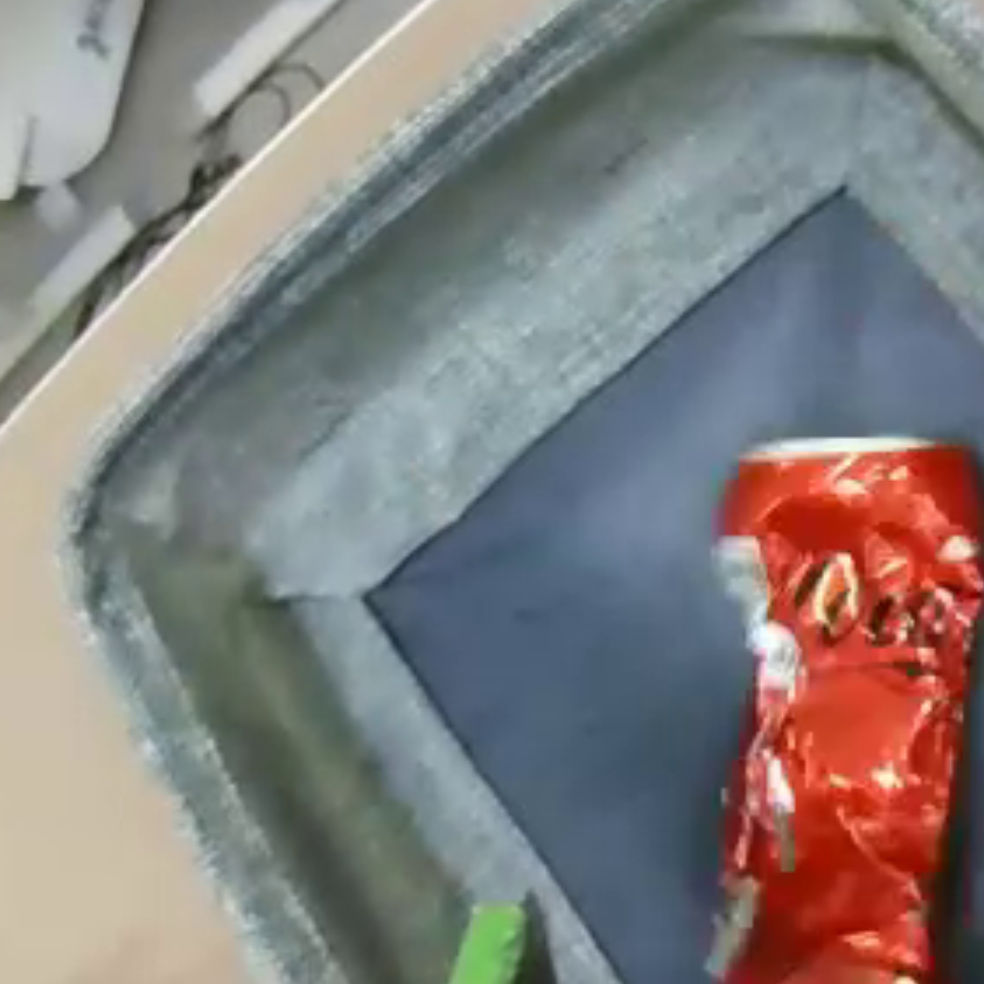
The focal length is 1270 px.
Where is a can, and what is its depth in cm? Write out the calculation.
Position in the image: (852, 751)
Opposite edges: (745, 743), (966, 748)
Apparent span = √((966 − 745)² + (748 − 743)²) = 221 px
Physical span ≈ 4.6 cm
Depth = focal length × physical span ÷ apparent span = 1270 × 4.6 ÷ 221 = 26.4 cm
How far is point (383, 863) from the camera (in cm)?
30.2
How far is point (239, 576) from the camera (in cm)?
32.5
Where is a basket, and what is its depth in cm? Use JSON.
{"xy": [499, 383], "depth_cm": 31.2}
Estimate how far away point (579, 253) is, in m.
0.301
